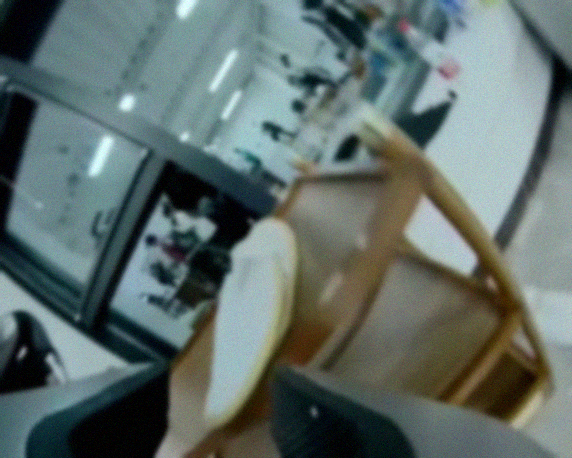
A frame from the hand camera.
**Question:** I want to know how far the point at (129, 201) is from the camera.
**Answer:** Roughly 70.0 cm from the viewpoint.

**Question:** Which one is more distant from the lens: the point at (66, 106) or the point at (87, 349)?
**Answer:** The point at (87, 349) is the more distant one.

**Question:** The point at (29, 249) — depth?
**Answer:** 78.2 cm or so.

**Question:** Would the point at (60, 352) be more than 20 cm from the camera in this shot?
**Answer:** yep

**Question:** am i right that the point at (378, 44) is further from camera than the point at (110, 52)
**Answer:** nope

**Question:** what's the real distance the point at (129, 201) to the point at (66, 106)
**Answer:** Close to 42.9 cm.

